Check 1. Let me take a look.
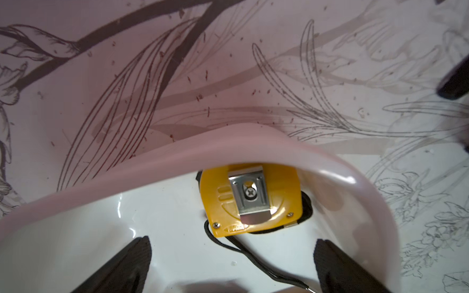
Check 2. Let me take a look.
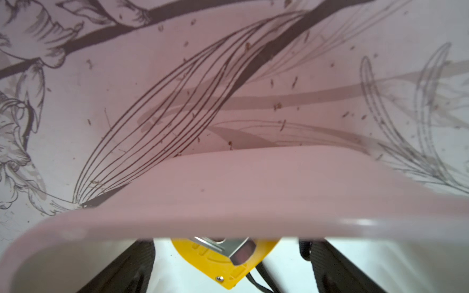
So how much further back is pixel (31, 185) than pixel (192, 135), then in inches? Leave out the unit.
1.1
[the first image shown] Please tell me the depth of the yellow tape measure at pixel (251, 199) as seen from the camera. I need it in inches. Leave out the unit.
3.8
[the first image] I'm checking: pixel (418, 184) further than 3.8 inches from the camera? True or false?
true
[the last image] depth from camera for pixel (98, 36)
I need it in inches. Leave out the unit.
3.4
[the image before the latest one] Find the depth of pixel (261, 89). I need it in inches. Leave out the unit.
4.1
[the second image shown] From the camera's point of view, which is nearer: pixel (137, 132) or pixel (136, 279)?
pixel (136, 279)
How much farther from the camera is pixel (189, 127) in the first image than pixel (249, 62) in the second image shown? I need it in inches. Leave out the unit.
1.2
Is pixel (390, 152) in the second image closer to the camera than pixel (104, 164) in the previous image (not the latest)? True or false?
true
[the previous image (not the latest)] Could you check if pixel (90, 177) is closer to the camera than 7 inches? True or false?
true
